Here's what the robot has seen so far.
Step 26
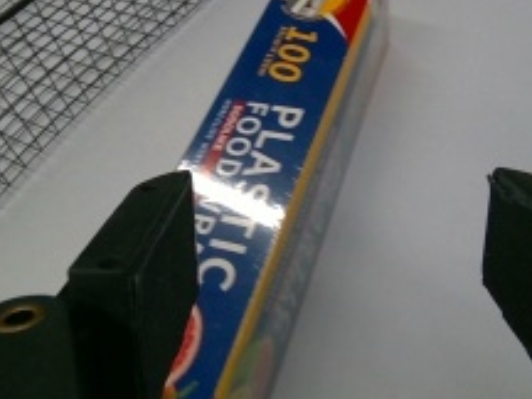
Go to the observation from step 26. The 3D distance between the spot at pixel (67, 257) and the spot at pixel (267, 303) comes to 12.8cm.
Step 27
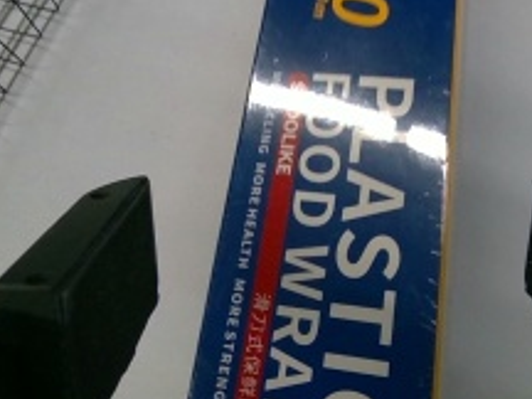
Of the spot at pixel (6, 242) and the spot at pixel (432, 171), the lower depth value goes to the spot at pixel (432, 171).
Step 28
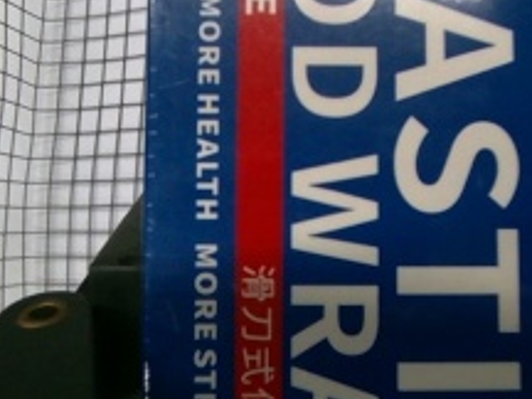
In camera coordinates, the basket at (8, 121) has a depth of 30.8cm.
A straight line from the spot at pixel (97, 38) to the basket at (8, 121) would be 7.2cm long.
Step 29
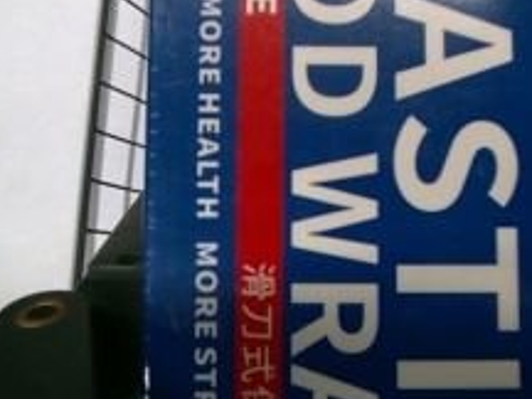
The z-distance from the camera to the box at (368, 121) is 5.5cm.
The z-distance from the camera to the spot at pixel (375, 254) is 5.5cm.
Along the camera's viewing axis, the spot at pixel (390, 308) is 5.5cm out.
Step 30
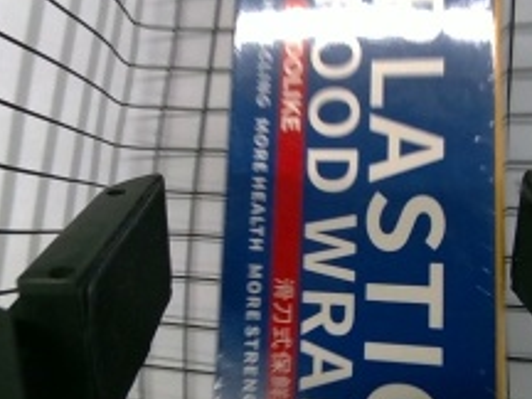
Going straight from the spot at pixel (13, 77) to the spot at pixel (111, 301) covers 14.3cm.
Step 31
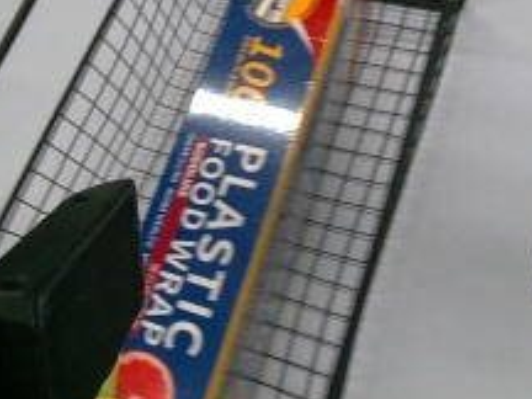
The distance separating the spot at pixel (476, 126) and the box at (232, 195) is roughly 12.8cm.
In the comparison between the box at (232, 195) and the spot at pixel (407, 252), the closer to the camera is the box at (232, 195).
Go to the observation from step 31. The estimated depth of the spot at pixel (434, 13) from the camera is 27.9cm.
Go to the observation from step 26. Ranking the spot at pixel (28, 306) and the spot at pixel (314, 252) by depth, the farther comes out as the spot at pixel (314, 252).
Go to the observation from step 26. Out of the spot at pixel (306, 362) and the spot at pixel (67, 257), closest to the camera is the spot at pixel (306, 362).
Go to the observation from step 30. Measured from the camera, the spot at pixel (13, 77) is 18.9cm away.
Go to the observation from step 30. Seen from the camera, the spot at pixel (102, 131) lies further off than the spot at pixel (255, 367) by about 7.8cm.
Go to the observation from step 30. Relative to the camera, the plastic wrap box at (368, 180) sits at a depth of 9.8cm.
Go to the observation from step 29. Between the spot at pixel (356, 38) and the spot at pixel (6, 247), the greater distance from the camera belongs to the spot at pixel (6, 247).
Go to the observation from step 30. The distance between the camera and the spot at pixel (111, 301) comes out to 7.5cm.
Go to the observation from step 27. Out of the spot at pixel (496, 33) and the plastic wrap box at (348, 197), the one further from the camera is the spot at pixel (496, 33).
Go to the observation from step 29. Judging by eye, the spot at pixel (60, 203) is 23.9cm from the camera.
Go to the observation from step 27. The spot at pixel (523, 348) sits 15.6cm from the camera.
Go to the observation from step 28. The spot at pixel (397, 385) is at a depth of 5.5cm.
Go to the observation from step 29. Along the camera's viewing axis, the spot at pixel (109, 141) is 23.3cm out.
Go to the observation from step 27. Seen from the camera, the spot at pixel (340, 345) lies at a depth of 11.4cm.
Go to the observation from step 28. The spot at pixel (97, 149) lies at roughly 28.4cm from the camera.
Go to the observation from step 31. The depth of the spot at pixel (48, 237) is 7.6cm.
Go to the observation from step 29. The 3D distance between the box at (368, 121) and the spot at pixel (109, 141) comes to 19.5cm.
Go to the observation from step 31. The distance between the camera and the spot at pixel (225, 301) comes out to 20.2cm.
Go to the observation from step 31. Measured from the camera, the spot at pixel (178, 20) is 32.3cm away.
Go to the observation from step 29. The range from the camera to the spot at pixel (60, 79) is 24.7cm.
